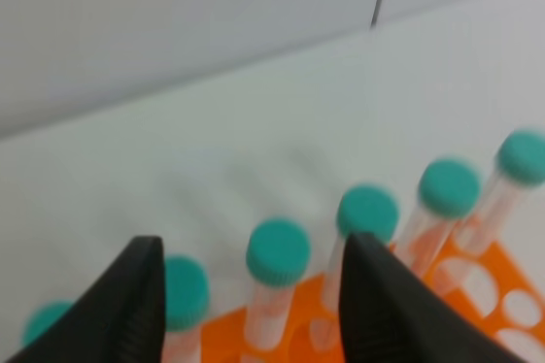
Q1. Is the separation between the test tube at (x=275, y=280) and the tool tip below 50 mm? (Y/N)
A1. N

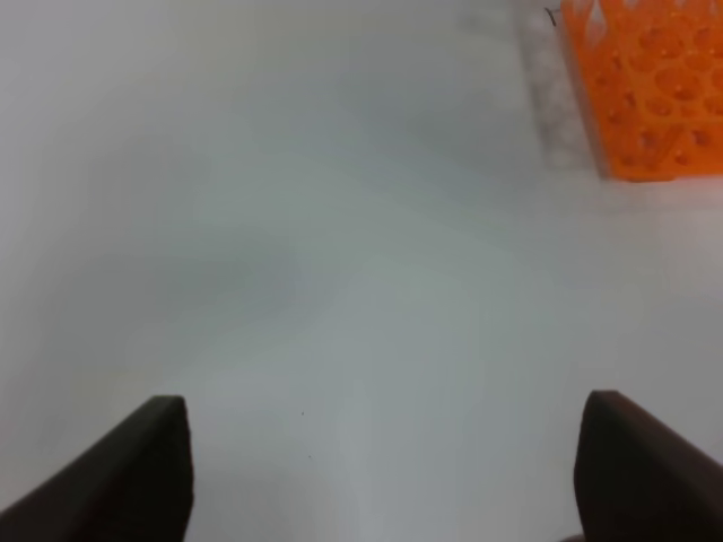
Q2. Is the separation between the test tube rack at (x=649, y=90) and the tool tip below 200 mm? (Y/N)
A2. N

